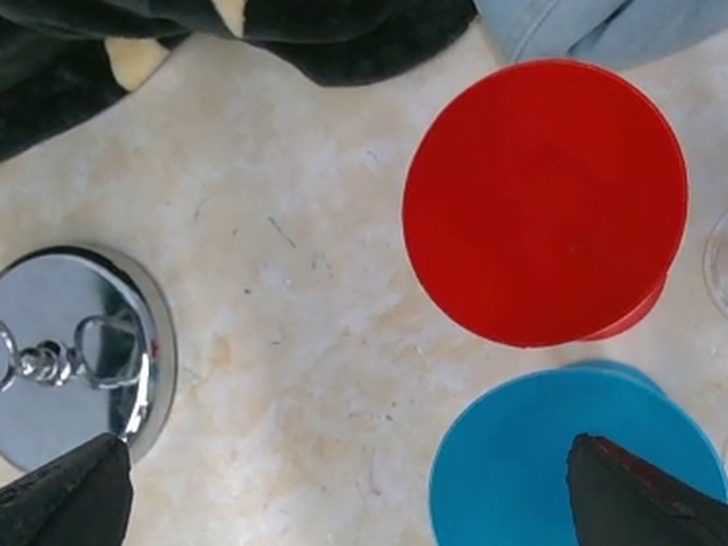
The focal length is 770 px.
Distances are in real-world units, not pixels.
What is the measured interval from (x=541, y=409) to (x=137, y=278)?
0.986ft

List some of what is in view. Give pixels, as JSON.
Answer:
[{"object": "blue glass", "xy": [511, 496]}, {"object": "red glass", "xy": [545, 198]}]

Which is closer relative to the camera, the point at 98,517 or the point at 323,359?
the point at 98,517

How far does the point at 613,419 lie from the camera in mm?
213

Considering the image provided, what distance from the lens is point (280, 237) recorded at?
1.428ft

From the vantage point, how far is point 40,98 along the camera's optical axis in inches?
19.01

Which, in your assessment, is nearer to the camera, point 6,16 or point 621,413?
point 621,413

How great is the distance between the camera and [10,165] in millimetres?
505

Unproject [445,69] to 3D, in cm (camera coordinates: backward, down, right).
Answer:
(-41.3, -10.6, 4.3)

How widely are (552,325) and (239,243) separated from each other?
0.853 feet

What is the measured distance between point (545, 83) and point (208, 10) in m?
0.206

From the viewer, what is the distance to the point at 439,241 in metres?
0.233

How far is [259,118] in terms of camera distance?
447mm

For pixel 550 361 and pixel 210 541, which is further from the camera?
pixel 210 541

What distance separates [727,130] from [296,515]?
294mm

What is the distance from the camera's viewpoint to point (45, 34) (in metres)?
0.425

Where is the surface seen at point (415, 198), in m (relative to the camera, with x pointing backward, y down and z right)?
(-0.237, -0.022, 0.016)

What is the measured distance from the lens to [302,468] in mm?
417
